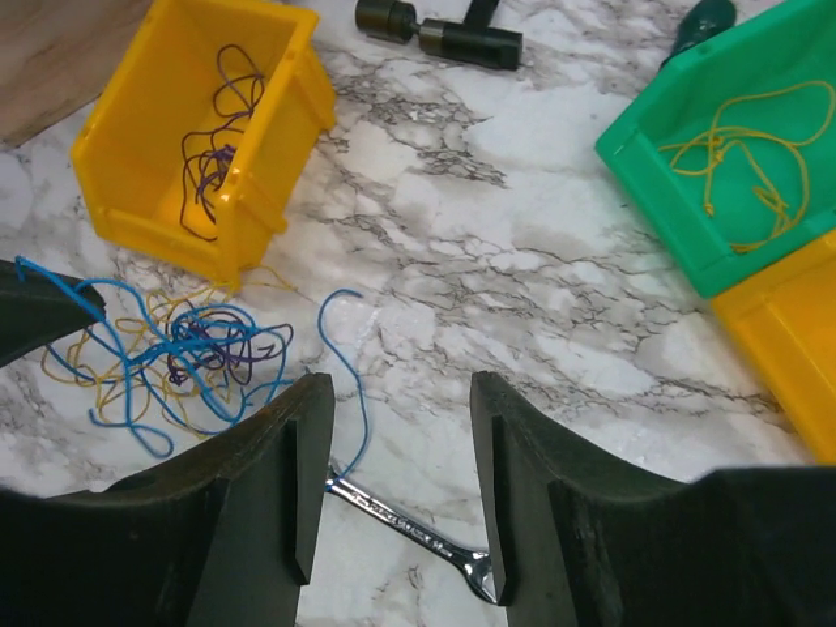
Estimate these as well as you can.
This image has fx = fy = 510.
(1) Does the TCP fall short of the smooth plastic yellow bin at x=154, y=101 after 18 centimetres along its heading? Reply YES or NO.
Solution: YES
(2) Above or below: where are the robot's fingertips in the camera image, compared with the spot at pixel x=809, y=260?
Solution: below
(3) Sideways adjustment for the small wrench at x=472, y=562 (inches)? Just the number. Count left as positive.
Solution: -1.4
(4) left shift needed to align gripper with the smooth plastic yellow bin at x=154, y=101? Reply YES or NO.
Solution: YES
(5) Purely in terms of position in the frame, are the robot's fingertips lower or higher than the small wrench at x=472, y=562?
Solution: higher
